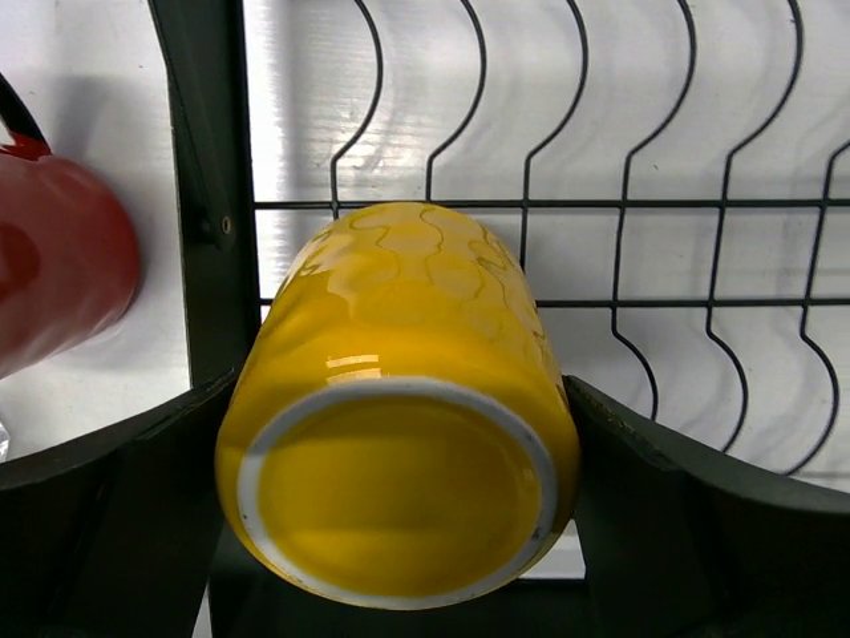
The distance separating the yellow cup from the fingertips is 5 centimetres.
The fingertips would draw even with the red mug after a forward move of 5 centimetres.
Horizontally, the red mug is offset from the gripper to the left.
